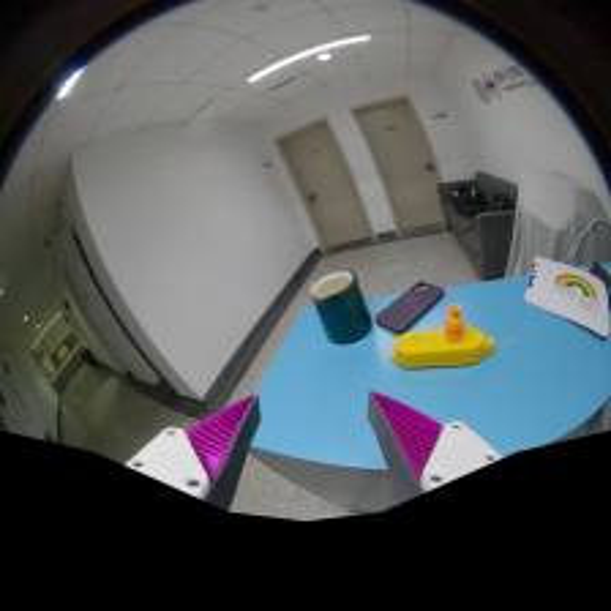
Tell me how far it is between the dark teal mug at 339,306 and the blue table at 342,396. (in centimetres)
15.9
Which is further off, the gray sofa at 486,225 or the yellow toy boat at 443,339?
gray sofa
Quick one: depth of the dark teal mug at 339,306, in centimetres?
42.8
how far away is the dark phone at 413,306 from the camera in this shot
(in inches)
18.0
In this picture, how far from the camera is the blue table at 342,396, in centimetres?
36.6
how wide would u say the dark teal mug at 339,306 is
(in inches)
3.5
